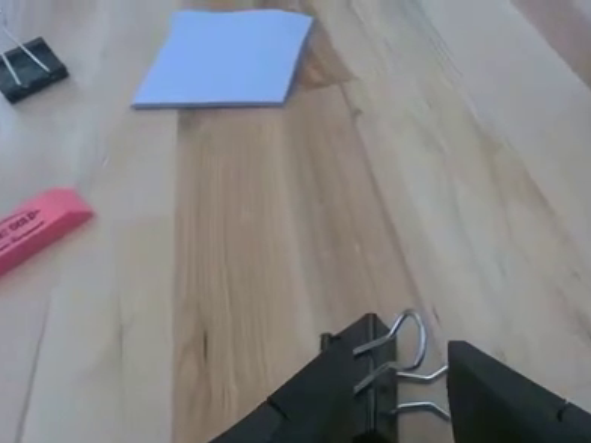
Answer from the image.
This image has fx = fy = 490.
1. In the camera's view, would moving the gripper a little to the right bring it sideways nearer to the pink eraser?
no
2. Is the horizontal gap from the pink eraser to the right edge bigger than half the image width?
yes
